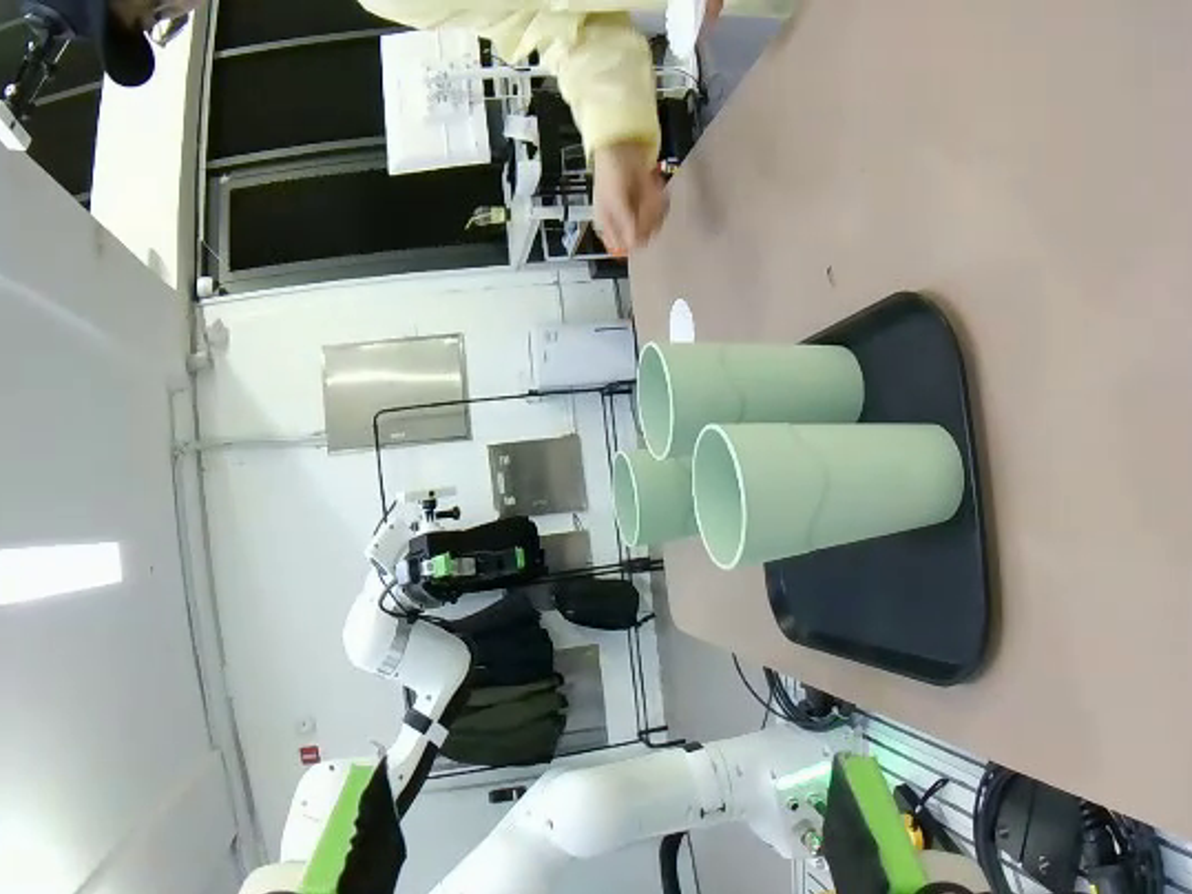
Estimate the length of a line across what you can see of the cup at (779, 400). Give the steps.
Real span ≈ 17.3 cm
Edges: (638, 400), (863, 400)
Span in the image = 863 - 638 = 225 px
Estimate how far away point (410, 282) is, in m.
4.11
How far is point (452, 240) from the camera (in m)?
4.20
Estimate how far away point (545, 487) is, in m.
4.31
